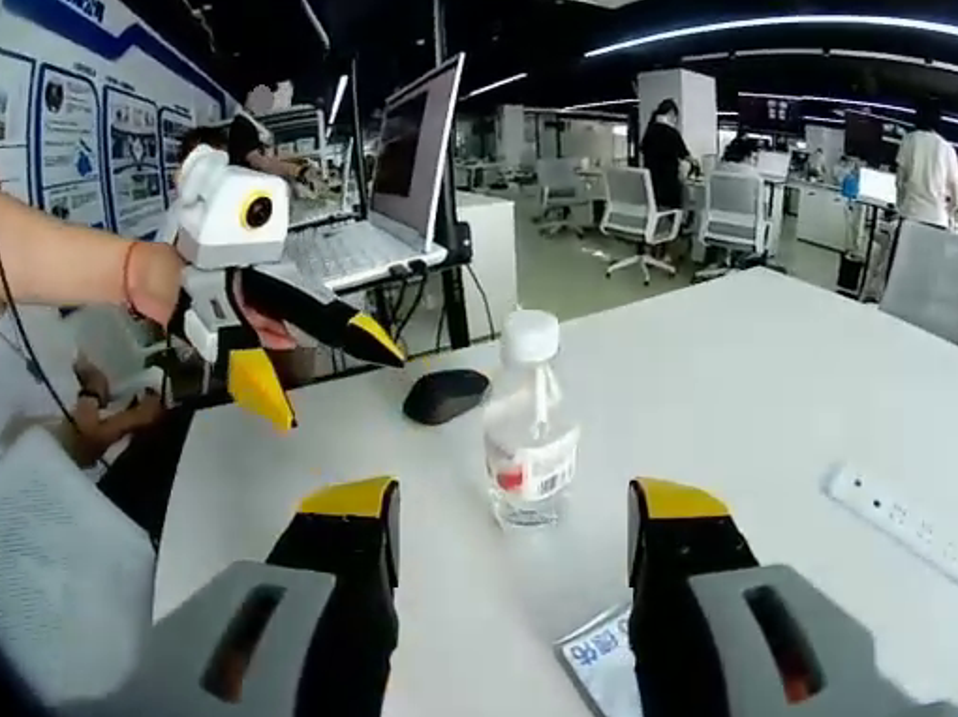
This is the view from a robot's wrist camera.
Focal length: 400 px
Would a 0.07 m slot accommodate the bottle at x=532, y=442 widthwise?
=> Yes
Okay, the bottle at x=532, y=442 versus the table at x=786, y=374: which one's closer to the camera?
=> The bottle
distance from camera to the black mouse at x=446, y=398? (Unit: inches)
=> 15.8 in
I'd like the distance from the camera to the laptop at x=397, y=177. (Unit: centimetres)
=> 56.6 cm
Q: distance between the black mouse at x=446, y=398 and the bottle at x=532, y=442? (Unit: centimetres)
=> 20.6 cm
